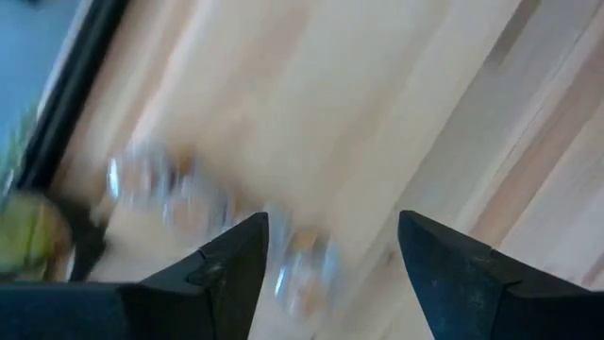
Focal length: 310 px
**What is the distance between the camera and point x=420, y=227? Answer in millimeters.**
89 mm

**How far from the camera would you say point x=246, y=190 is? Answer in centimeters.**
24.3 cm

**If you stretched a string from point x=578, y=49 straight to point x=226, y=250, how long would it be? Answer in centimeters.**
33.3 cm

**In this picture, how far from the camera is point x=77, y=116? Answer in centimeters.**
29.6 cm

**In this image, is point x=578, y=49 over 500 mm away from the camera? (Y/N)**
N

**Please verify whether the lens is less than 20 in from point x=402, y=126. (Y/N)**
Y

